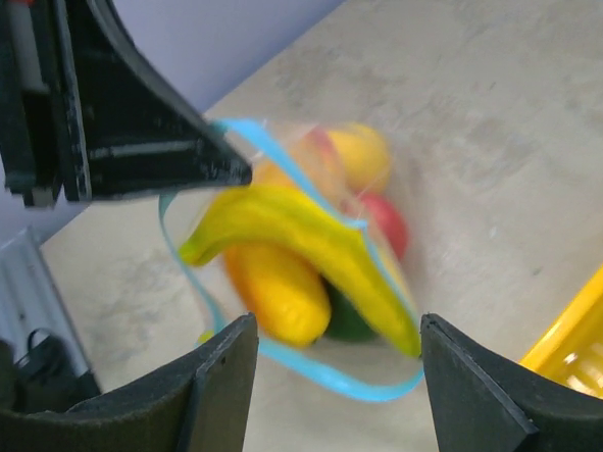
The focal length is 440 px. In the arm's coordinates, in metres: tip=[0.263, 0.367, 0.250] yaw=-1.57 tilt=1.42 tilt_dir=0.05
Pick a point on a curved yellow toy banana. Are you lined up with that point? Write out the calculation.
Curved yellow toy banana: pixel (256, 213)
Going straight down, the gripper lands at: (429, 450)
Error right in the picture: about -0.062 m
Error up in the picture: about 0.096 m
Picture right, in the arm's axes = (cos(yaw), sin(yaw)) = (cos(-1.57), sin(-1.57)) = (0.001, -1.000)
Picture up, in the arm's axes = (-sin(yaw), cos(yaw)) = (1.000, 0.001)
Move = error right * picture right + error up * picture up = -0.062 * (0.001, -1.000) + 0.096 * (1.000, 0.001) = (0.096, 0.062) m
New position = tip + move = (0.263, 0.367) + (0.096, 0.062) = (0.359, 0.429) m
Distance to move = sqrt(0.096^2 + 0.062^2) = 0.114 m
Lined up (within 0.02 m)? 0.114 >= 0.02, so no
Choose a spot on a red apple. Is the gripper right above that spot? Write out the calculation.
Red apple: pixel (373, 206)
Going straight down, the gripper lands at: (429, 450)
Error right in the picture: about -0.017 m
Error up in the picture: about 0.179 m
Picture right, in the arm's axes = (cos(yaw), sin(yaw)) = (cos(-1.57), sin(-1.57)) = (0.001, -1.000)
Picture up, in the arm's axes = (-sin(yaw), cos(yaw)) = (1.000, 0.001)
Move = error right * picture right + error up * picture up = -0.017 * (0.001, -1.000) + 0.179 * (1.000, 0.001) = (0.179, 0.017) m
New position = tip + move = (0.263, 0.367) + (0.179, 0.017) = (0.442, 0.384) m
Distance to move = sqrt(0.179^2 + 0.017^2) = 0.180 m
Lined up (within 0.02 m)? 0.180 >= 0.02, so no
